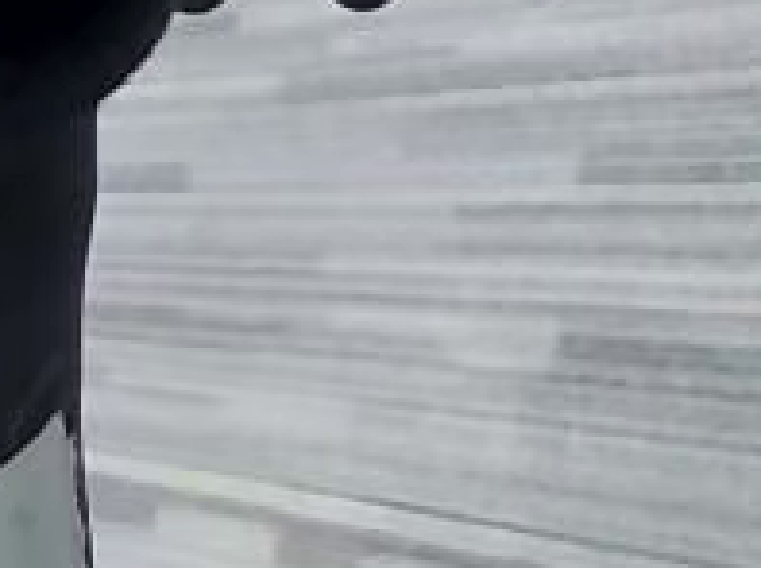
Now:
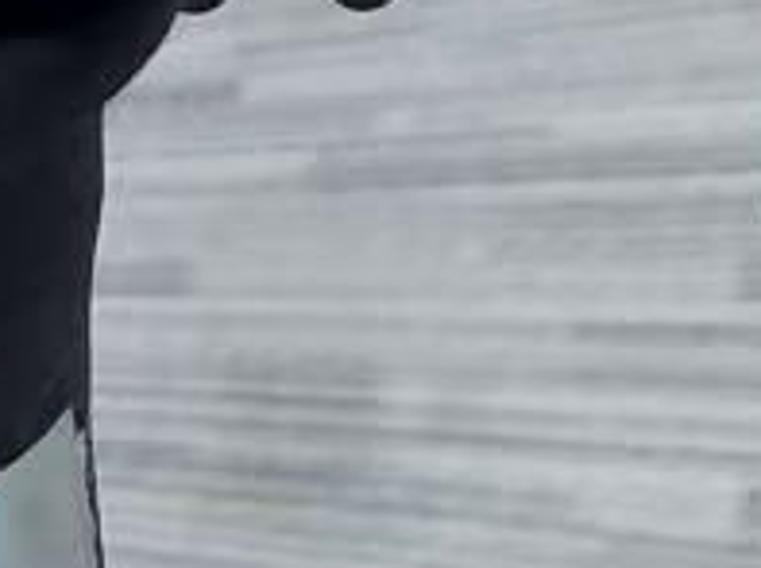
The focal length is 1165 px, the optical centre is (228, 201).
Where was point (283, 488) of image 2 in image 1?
[242, 337]
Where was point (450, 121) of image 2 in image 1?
[383, 43]
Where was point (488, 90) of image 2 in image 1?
[413, 16]
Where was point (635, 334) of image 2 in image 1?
[497, 212]
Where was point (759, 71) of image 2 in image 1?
out of view
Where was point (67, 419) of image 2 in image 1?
on the gripper
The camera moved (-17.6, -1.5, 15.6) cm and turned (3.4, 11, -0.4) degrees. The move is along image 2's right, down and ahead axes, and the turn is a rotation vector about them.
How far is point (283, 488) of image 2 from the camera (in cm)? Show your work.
Match in image 1: (242, 337)
Lens distortion: small
Corrected for the turn = (242, 337) rotated by (-3.4, -11, 0.4) degrees = (14, 410)
Parallax in x = 14 - 283 = -269 px
Pixels from centre = 14 - 228 = -214 px
Depth = (focal length × move right - pixels from centre × move ahead) / parallax = (1165 × (-17.6) - (-214) × 15.6) / (-269) = (-20504 - (-3338.4)) / (-269) = -17165.6 / (-269) = 63.8 cm
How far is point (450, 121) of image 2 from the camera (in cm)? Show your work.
Match in image 1: (383, 43)
Lens distortion: small
Corrected for the turn = (383, 43) rotated by (-3.4, -11, 0.4) degrees = (159, 114)
Parallax in x = 159 - 450 = -291 px
Pixels from centre = 159 - 228 = -69 px
Depth = (focal length × move right - pixels from centre × move ahead) / parallax = (1165 × (-17.6) - (-69) × 15.6) / (-291) = (-20504 - (-1076.4)) / (-291) = -19427.6 / (-291) = 66.8 cm
